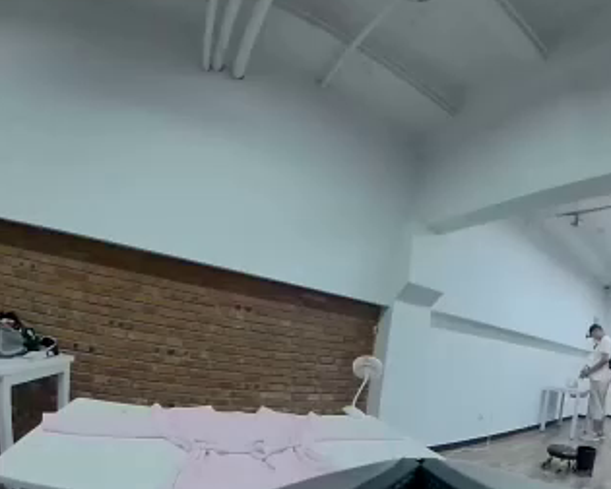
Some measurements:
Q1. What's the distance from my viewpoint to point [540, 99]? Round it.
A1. Point [540, 99] sits about 157 cm away.

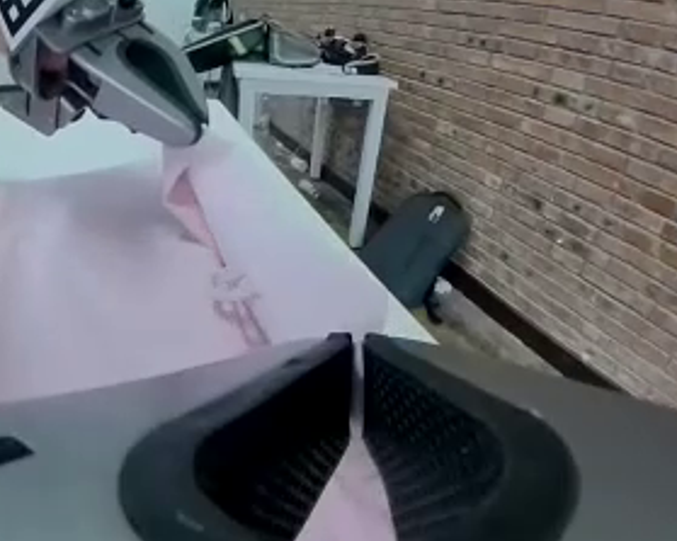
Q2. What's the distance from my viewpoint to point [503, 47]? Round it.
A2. Point [503, 47] sits about 98 cm away.

